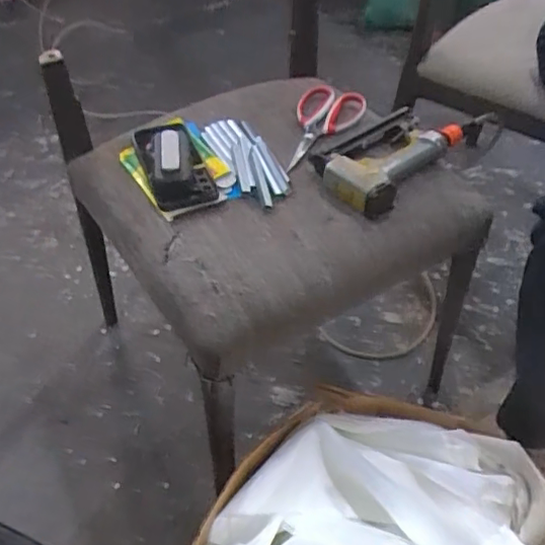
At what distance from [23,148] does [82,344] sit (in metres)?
0.75

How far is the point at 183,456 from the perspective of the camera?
99.0 cm

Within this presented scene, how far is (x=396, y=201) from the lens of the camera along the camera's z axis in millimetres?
716

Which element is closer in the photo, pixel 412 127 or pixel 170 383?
pixel 412 127

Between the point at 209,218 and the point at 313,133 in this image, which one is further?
the point at 313,133

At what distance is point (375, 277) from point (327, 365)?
1.537 ft

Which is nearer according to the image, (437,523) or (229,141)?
(437,523)

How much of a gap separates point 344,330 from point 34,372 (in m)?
0.60

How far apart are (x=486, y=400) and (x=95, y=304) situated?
80.6cm

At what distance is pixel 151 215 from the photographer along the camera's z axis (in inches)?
28.43

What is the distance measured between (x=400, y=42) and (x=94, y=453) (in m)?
1.55

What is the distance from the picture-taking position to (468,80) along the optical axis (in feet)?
3.22

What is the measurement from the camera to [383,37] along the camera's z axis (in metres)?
1.81

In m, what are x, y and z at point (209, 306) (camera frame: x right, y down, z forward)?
(-0.069, 0.037, 0.625)

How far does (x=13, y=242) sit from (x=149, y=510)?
75.0 centimetres

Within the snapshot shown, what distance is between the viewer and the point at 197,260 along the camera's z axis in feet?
2.17

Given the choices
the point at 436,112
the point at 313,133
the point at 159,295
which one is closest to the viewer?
the point at 159,295

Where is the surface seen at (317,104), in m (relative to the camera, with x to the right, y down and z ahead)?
(0.067, -0.250, 0.858)

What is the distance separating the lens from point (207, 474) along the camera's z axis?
96.5 centimetres

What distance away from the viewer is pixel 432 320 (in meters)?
1.18

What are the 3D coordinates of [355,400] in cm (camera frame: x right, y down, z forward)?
(11.3, 17.6, 78.8)

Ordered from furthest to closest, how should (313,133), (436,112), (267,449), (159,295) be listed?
(436,112)
(313,133)
(267,449)
(159,295)

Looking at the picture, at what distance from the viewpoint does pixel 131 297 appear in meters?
1.22
